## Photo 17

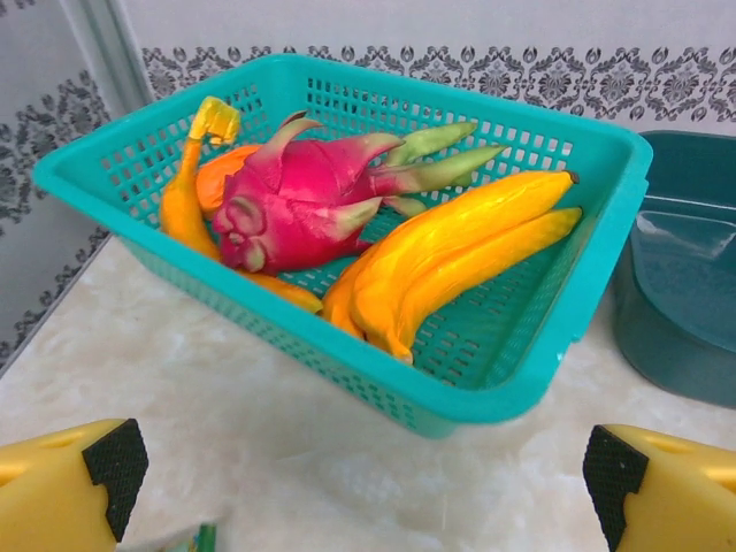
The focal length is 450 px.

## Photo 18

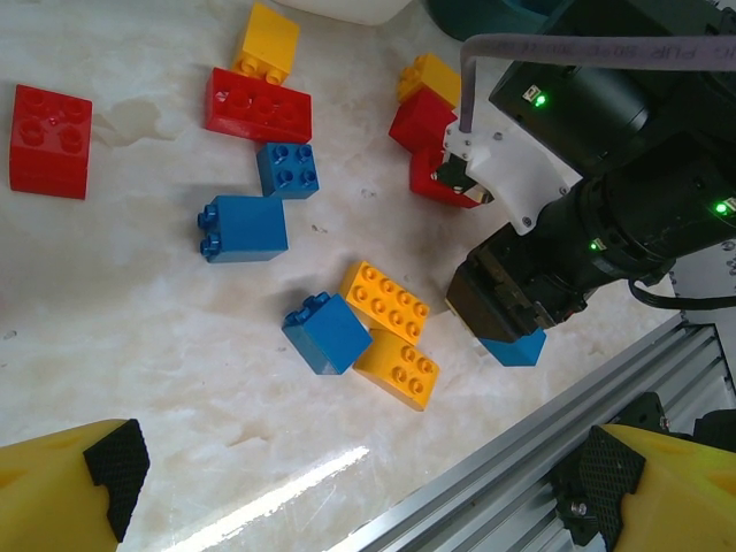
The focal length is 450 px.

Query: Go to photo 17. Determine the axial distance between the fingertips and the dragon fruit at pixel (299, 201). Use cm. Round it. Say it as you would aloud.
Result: twenty-two centimetres
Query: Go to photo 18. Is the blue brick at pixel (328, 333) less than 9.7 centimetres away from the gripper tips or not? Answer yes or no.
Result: no
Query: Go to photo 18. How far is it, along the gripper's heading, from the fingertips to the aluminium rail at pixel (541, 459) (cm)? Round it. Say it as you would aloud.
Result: twenty-two centimetres
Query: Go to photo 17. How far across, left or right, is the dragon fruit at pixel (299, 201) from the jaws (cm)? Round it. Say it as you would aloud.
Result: four centimetres left
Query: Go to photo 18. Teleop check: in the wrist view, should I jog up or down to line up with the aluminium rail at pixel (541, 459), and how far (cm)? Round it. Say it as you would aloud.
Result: twenty-four centimetres down
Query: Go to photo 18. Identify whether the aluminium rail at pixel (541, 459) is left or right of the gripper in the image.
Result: right
